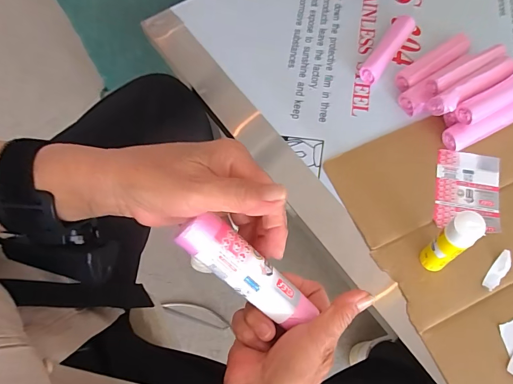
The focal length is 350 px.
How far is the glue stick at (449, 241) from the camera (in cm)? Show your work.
Opposite edges: (422, 266), (481, 215)
Actual size: about 7.8 cm
Size in pixels = sqrt((481 - 422)^2 + (266 - 215)^2) = 78 px
Depth = focal length * actual size / size in pixels = 350 * 7.8 / 78 = 35.0 cm
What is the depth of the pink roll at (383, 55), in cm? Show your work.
Opposite edges: (411, 16), (362, 83)
Actual size: about 11.8 cm
Size in pixels = sqrt((411 - 362)^2 + (83 - 16)^2) = 83 px
Depth = focal length * actual size / size in pixels = 350 * 11.8 / 83 = 49.8 cm
